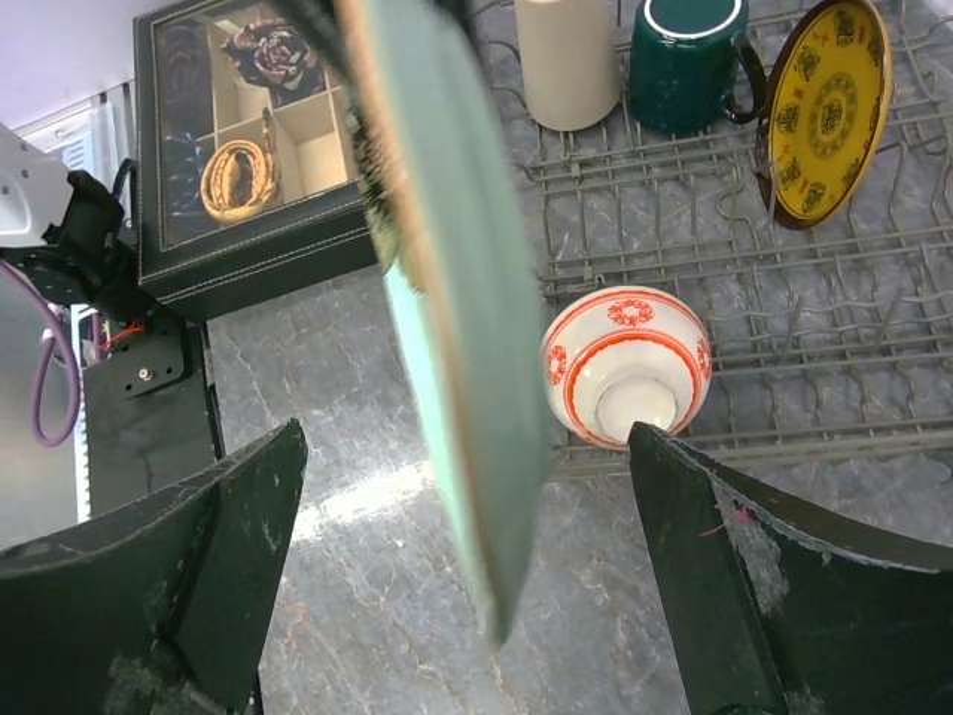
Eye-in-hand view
If the camera pans steadily, which direction, left or right, keeps the yellow-patterned plate near column 828, row 88 in view the longest? right
Which side of the mug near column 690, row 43 is its near side to the gripper, right or left, as the camera sees it? left
